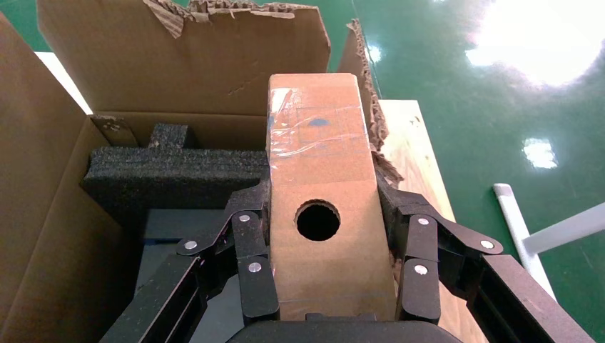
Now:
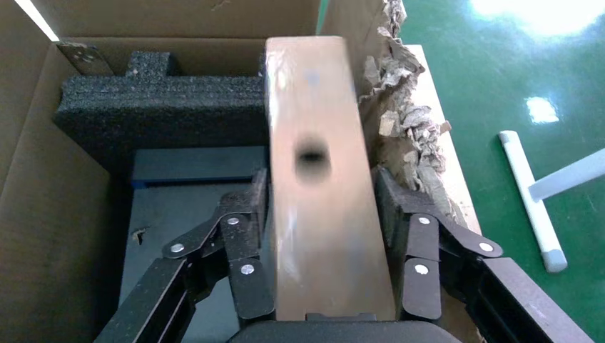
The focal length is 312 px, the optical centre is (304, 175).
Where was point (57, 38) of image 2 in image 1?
[91, 112]
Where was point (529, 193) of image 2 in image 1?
[523, 246]
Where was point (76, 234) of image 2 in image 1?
[88, 288]
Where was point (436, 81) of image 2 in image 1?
[431, 135]
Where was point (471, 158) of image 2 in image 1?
[466, 209]
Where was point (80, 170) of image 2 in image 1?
[98, 227]
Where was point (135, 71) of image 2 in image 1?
[157, 143]
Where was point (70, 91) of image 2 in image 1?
[99, 160]
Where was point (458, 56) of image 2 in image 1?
[453, 110]
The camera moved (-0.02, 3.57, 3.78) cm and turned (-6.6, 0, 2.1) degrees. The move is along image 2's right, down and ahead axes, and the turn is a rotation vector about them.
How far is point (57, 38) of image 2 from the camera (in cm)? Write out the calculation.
In image 1: (91, 112)
Lens distortion: small
Without the rotation = (91, 112) rotated by (6.6, 0, -2.1) degrees = (82, 82)
Shift in y = 82 − 38 = 44 px
Pixels from centre = 82 − 175 = -93 px
Depth = (focal length × move down − pixels from centre × move ahead) ÷ shift = (312 × 3.57 − (-93) × 3.78) ÷ 44 = (1113.84 − (-351.54)) ÷ 44 = 1465.38 ÷ 44 = 33.3 cm
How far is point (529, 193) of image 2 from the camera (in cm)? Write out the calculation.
In image 1: (523, 246)
Lens distortion: small
Without the rotation = (523, 246) rotated by (6.6, 0, -2.1) degrees = (521, 201)
Shift in x = 521 − 529 = -8 px, too small to triangulate
Estimated depth ≈ 113.9 cm
